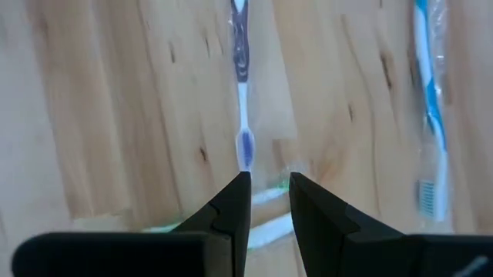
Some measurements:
Q: offset fingertips→the blue-bristled toothbrush at <434, 191>, gripper frame, all three axes
A: 0.14 m left / 0.05 m up / 0.07 m forward
B: 0.14 m right / 0.05 m down / 0.07 m forward
C: 0.14 m left / 0.05 m down / 0.07 m forward
D: 0.14 m right / 0.05 m up / 0.07 m forward
A: B
